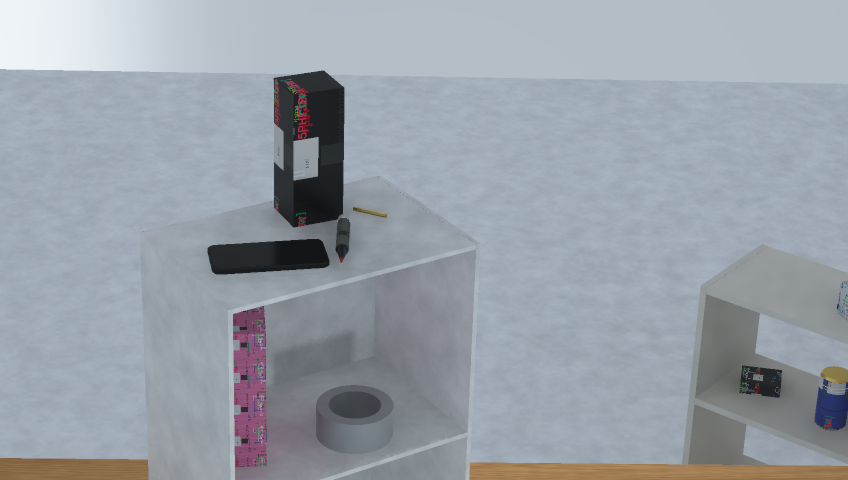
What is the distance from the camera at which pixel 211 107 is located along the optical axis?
7054 mm

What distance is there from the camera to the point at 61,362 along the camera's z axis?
17.701 ft

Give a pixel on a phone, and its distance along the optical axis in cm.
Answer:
(267, 256), 266.0 cm

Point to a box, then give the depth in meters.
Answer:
(308, 148), 2.717 meters

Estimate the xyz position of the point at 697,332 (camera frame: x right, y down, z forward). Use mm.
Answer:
(579, 196, 4181)

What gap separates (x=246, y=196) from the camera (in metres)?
6.391

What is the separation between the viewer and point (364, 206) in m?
2.830

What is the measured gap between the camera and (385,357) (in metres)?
3.026

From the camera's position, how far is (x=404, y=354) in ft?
9.753

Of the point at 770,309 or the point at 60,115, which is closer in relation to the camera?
the point at 770,309

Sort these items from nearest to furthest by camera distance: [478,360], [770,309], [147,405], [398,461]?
[147,405] → [398,461] → [770,309] → [478,360]

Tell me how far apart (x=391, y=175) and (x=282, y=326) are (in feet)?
11.999

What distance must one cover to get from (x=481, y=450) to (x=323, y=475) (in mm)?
2335

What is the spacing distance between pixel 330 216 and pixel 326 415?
283 millimetres

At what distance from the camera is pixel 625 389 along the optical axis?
535.8 centimetres

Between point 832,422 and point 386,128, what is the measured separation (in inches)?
120.80

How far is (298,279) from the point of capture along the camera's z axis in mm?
2620

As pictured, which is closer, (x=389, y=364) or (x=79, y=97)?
(x=389, y=364)

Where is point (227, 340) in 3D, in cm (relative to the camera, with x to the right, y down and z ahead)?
(-25.5, 13.0, 255.8)
